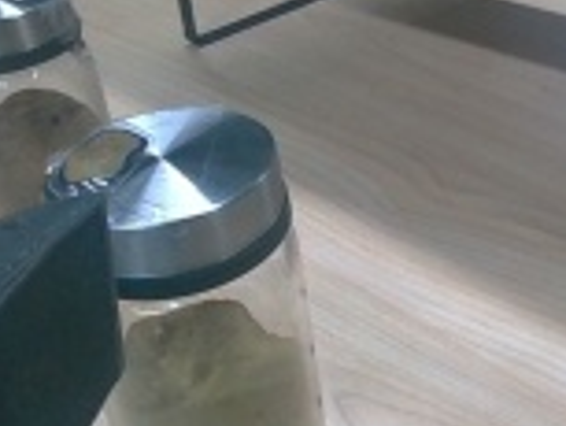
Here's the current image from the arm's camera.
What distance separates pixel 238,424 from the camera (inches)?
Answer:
Estimated at 10.0 inches.
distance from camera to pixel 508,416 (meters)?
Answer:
That's 0.299 meters.
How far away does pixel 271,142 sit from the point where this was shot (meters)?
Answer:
That's 0.239 meters.
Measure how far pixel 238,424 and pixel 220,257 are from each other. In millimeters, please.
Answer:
Around 60 millimeters, point to point.
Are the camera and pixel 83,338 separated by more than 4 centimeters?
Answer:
Yes.
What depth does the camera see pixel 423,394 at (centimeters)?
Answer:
Estimated at 31.5 centimeters.
